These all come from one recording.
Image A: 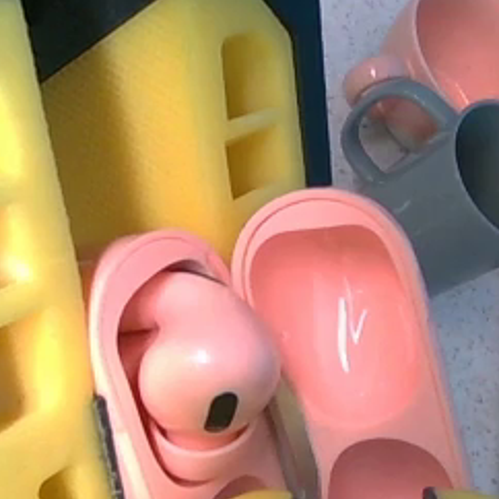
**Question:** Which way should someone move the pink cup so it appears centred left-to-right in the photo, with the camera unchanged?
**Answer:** Left.

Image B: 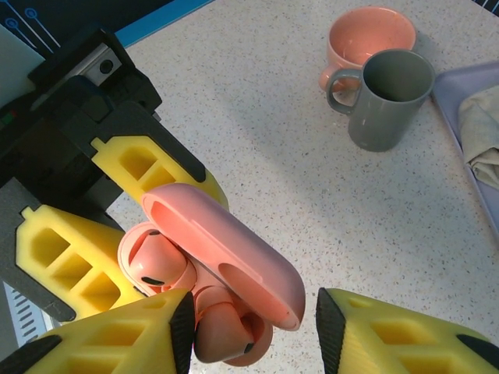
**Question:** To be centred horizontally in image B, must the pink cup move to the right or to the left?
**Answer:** Left.

